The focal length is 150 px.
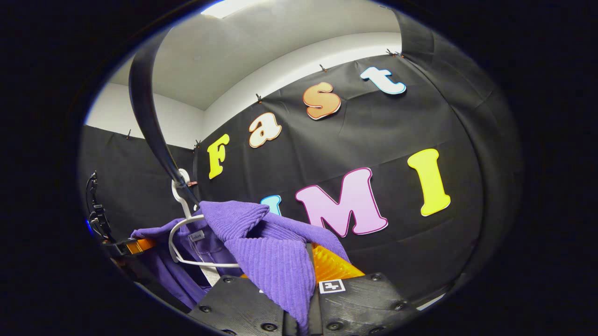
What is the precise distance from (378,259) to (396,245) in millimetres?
95

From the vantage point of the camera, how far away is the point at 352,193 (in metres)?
0.519

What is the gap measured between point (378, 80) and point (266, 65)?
172.2cm

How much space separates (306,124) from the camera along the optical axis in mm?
683

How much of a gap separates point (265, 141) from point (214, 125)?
1.341m

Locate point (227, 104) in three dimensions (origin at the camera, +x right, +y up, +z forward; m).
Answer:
(-0.960, 1.011, 1.624)

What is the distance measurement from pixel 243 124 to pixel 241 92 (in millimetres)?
1114

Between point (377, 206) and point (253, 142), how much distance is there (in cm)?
71.7

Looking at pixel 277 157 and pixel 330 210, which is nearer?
pixel 330 210

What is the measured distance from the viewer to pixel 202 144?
1069 millimetres

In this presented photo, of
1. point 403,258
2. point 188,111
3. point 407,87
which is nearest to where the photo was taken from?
point 403,258

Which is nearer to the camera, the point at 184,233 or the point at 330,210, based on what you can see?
the point at 184,233

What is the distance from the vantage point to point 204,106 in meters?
1.855

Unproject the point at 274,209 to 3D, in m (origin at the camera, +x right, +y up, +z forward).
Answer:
(-0.120, -0.200, 0.665)

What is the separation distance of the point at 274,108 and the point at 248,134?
0.779 feet

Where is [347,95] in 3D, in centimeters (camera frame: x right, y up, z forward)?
(23.3, 42.3, 61.7)

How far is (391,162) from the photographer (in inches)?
18.93

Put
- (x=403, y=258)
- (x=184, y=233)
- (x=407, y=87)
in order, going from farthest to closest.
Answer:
(x=407, y=87) → (x=403, y=258) → (x=184, y=233)

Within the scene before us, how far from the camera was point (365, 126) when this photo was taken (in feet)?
1.832

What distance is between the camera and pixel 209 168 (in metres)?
0.956

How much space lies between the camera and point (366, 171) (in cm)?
51.3

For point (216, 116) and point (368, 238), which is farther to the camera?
point (216, 116)

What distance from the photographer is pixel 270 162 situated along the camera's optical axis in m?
0.728
